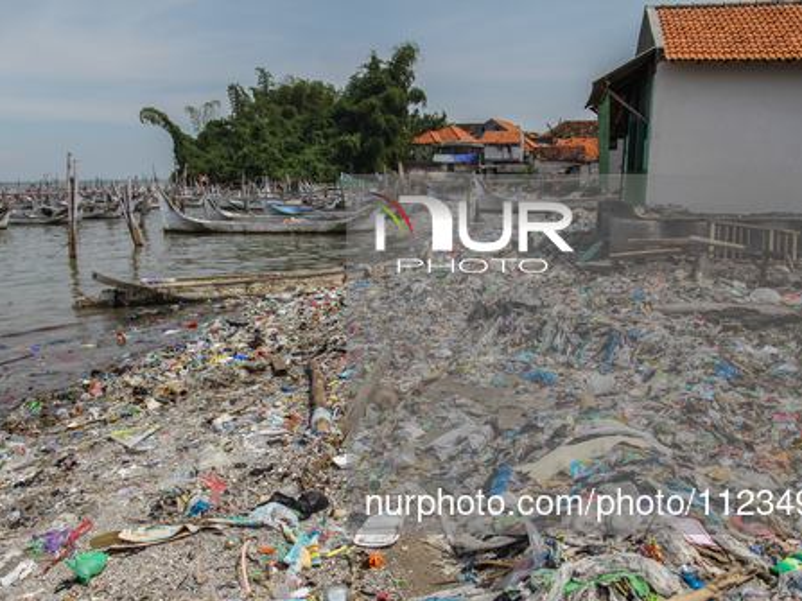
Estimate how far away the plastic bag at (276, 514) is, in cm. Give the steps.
Endpoints: (248, 514), (298, 514)
Physical size: about 30.4 cm
Size in pixels = 298 - 248 = 50 px
Focal length: about 570 px
Depth = focal length * physical size / size in pixels = 570 * 30.4 / 50 = 346.6 cm
